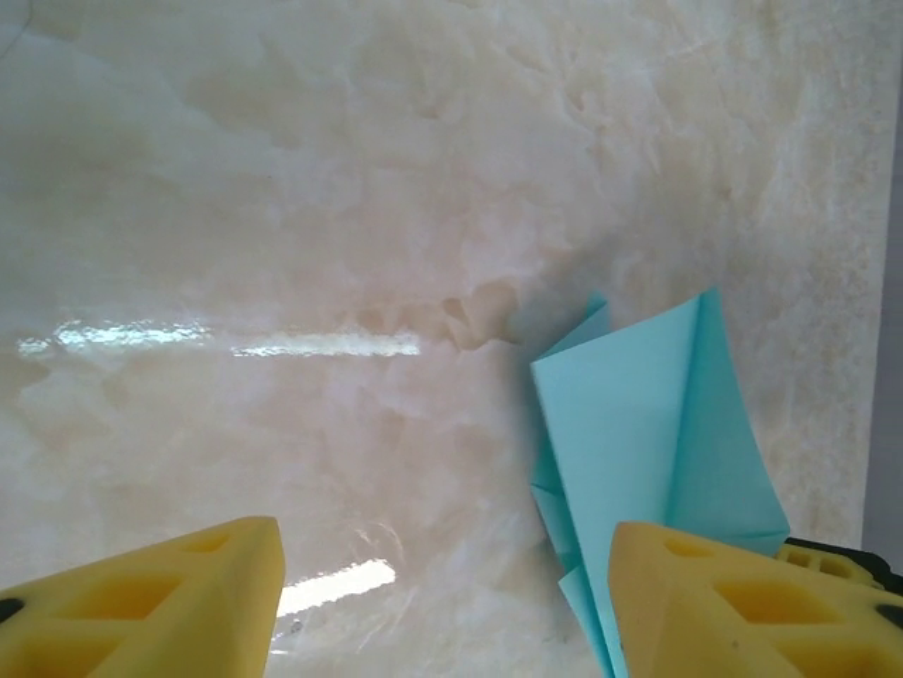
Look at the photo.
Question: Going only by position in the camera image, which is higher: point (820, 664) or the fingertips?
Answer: the fingertips

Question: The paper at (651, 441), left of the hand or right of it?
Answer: right

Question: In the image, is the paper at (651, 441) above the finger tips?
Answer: yes

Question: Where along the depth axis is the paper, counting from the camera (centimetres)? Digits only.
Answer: 22.6

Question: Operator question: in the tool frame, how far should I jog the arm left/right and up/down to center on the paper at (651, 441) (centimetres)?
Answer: right: 8.4 and down: 6.3

